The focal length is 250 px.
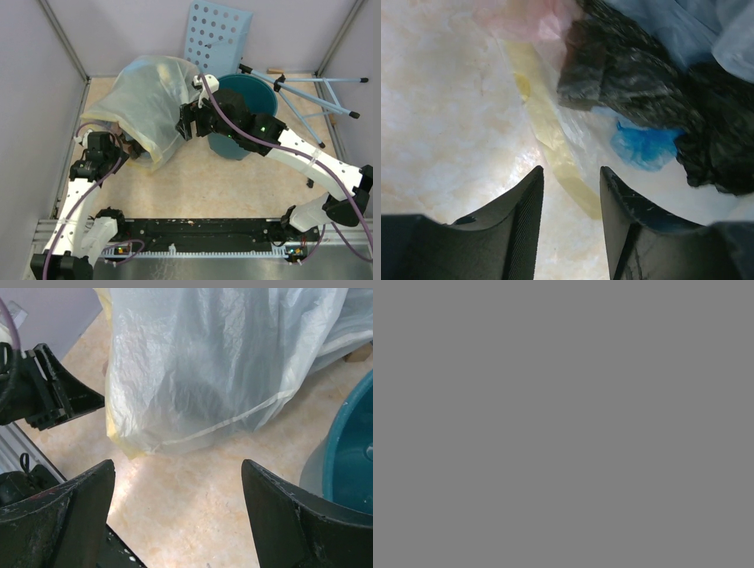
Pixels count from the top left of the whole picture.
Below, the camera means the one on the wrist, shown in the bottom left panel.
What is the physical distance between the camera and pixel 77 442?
0.55 m

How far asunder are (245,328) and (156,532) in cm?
37.0

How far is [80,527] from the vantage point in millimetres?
97

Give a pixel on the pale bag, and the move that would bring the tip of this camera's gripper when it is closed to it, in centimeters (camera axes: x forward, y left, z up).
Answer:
(216, 364), offset (15.7, -4.2, 9.9)

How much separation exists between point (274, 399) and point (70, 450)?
17.21 inches

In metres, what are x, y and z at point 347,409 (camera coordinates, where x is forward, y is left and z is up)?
(0.175, -0.112, 0.013)

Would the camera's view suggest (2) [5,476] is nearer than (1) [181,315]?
No

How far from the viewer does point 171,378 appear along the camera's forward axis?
0.960 feet

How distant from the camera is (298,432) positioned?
44.0cm

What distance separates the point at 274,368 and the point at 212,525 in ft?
0.92

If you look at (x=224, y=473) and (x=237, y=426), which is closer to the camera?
(x=237, y=426)

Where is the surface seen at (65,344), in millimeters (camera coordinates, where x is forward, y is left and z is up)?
(631, 306, 211)

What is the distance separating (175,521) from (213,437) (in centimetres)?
19.2

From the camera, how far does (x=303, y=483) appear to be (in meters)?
0.38

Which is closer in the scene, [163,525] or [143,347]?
[143,347]

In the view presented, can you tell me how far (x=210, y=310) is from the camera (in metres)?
0.29

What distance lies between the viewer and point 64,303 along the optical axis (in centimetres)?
60.2

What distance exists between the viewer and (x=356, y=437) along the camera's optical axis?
38.6cm
